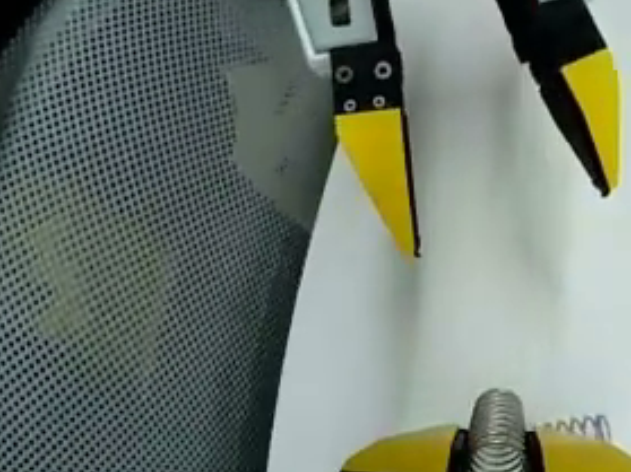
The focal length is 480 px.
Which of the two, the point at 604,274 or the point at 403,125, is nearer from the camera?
the point at 403,125

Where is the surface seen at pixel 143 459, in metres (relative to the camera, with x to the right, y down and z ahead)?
(-0.094, 0.106, 0.211)

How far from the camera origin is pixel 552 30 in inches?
5.13

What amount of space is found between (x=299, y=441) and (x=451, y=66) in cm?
23.7

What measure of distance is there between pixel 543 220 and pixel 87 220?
0.22 metres

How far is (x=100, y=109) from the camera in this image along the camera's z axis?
20.4 cm

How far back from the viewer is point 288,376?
24.2 cm

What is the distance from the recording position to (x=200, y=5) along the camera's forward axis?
22.6 cm

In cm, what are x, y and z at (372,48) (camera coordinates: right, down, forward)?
(1.5, -5.8, 14.1)

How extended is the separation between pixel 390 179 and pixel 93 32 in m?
0.16

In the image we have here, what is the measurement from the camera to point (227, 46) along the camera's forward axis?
9.54 inches

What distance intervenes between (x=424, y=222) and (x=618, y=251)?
0.10m

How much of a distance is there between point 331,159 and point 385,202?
0.16 meters

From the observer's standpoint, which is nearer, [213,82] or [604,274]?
[604,274]

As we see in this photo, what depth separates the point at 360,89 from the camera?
14.4cm

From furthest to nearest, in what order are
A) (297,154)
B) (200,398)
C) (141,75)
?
(297,154) → (200,398) → (141,75)

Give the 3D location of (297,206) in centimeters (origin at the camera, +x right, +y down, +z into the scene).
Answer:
(-1.1, -1.7, 29.0)

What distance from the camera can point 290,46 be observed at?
0.27m

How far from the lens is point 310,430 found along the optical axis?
8.92 inches

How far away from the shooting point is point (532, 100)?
25.3 cm

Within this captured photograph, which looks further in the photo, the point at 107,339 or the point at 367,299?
the point at 367,299

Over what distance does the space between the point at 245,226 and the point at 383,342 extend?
9.7 cm

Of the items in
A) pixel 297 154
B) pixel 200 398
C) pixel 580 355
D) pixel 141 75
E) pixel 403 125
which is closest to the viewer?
pixel 403 125
